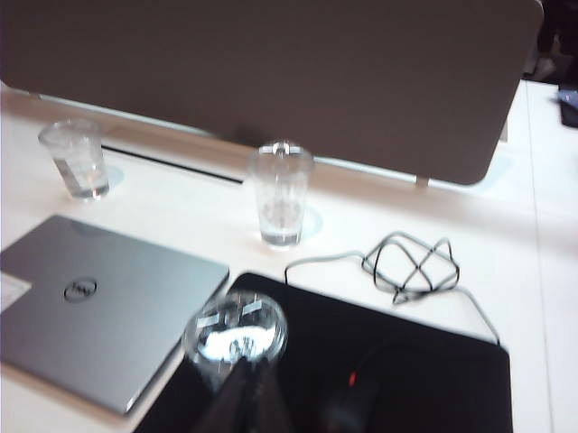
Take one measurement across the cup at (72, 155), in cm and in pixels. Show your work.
Physical size ≈ 13.5 cm
Edges: (67, 119), (79, 198)
Size in the image = √((79 - 67)² + (198 - 119)²) = 80 px
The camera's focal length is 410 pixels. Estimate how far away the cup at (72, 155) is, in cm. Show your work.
Distance = focal length × physical size / size in the image = 410 × 13.5 / 80 = 69.2 cm
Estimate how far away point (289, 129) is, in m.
0.821
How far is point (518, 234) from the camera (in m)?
0.681
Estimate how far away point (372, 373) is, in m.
0.469
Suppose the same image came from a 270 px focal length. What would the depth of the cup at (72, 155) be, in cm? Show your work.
Distance = focal length × physical size / size in the image = 270 × 13.5 / 80 = 45.6 cm
